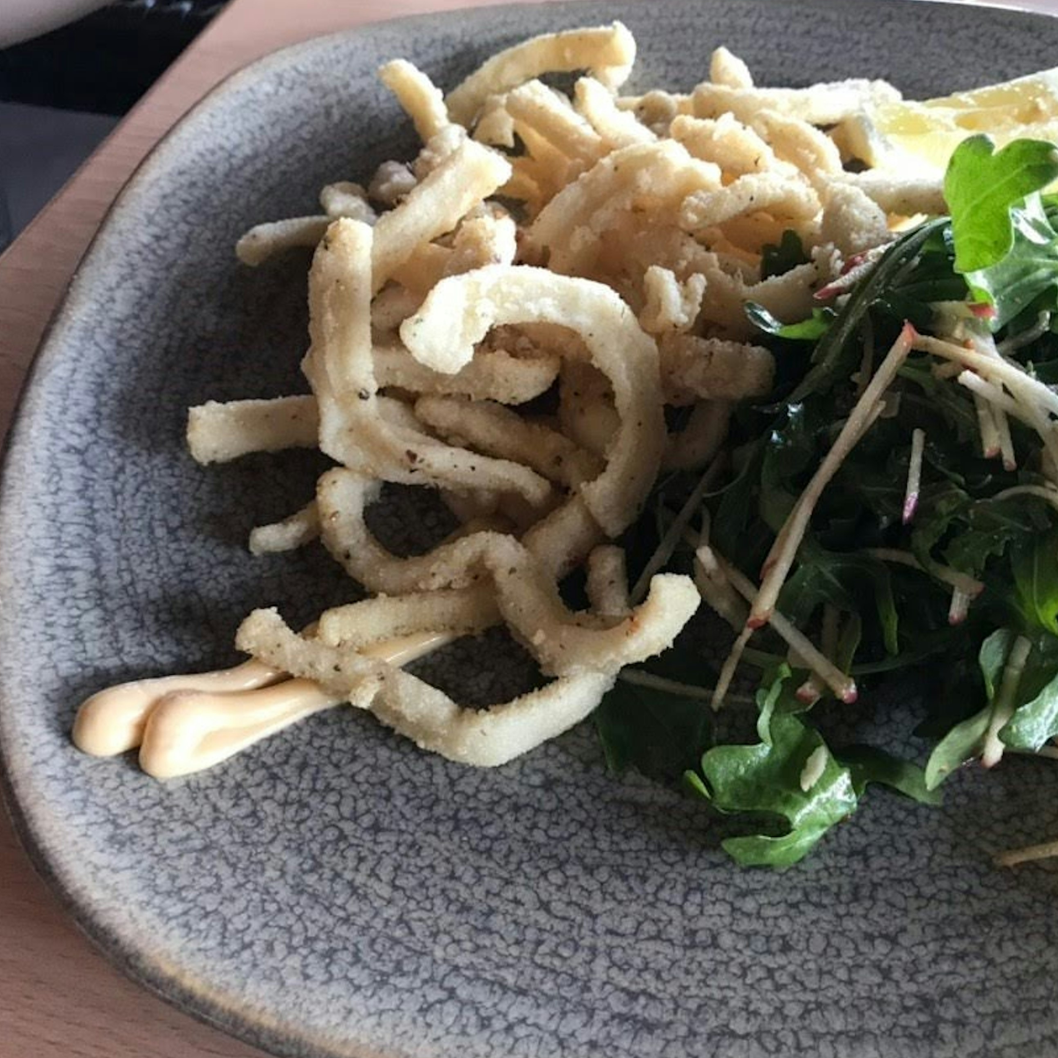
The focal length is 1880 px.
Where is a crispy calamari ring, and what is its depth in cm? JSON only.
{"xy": [426, 700], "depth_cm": 33.6}
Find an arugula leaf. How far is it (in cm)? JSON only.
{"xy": [778, 783], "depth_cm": 32.4}
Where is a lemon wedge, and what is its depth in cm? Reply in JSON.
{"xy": [996, 120], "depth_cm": 44.0}
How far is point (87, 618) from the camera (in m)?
0.340
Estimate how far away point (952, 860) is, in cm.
32.3
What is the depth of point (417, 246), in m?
0.385
